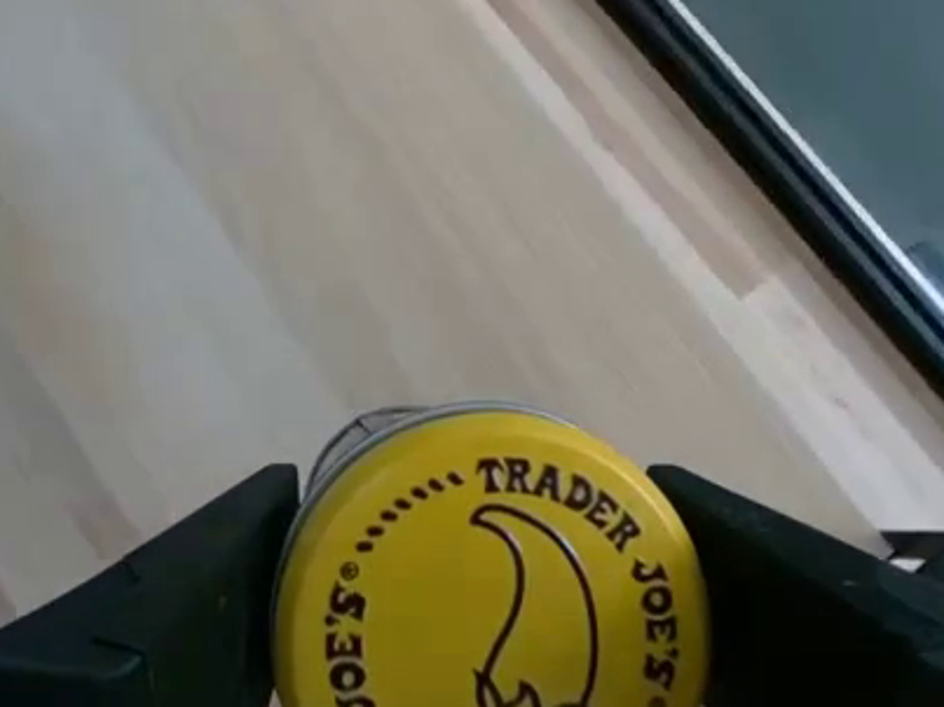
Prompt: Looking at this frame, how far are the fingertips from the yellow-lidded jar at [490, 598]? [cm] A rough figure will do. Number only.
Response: 3

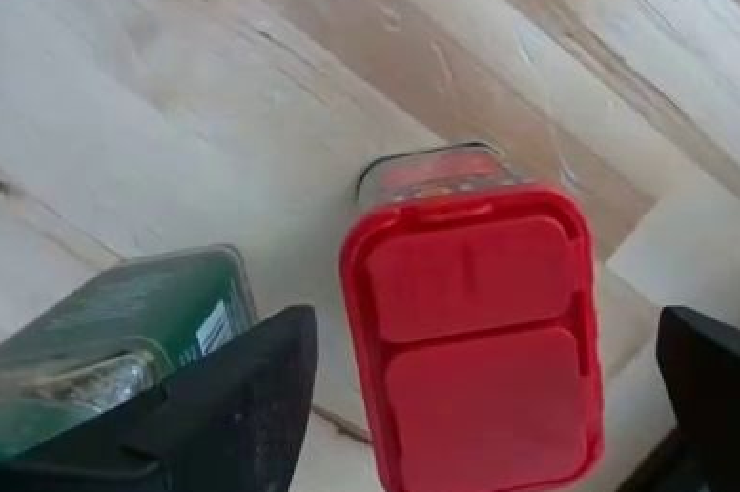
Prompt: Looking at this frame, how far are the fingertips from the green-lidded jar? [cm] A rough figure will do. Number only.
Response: 8

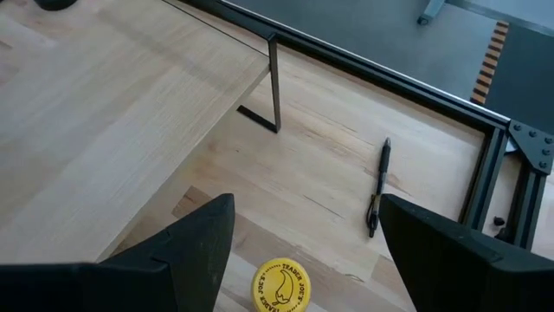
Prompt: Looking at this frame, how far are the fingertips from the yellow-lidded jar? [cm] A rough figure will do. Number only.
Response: 15

